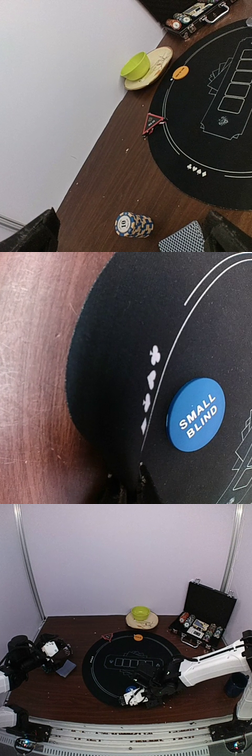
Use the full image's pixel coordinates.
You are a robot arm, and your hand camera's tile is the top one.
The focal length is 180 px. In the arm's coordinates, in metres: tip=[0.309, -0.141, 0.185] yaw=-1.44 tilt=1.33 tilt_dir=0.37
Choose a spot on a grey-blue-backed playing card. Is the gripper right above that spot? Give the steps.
Grey-blue-backed playing card: at (181, 241)
Going straight down, the gripper lands at: (219, 242)
Offset right in the picture ≈ -0.047 m
Offset up in the picture ≈ 0.011 m
Picture right, in the arm's axes = (cos(yaw), sin(yaw)) = (cos(-1.44), sin(-1.44)) = (0.130, -0.991)
Picture up, in the arm's axes = (-sin(yaw), cos(yaw)) = (0.991, 0.130)
Move = offset right × picture right + offset up × picture up = -0.047 × (0.130, -0.991) + 0.011 × (0.991, 0.130) = (0.005, 0.048) m
Goal = tip + move = (0.309, -0.141) + (0.005, 0.048) = (0.314, -0.093) m
Distance to move = √(0.005² + 0.048²) = 0.048 m
Lined up (within 0.02 m)? 0.048 ≥ 0.02, so no
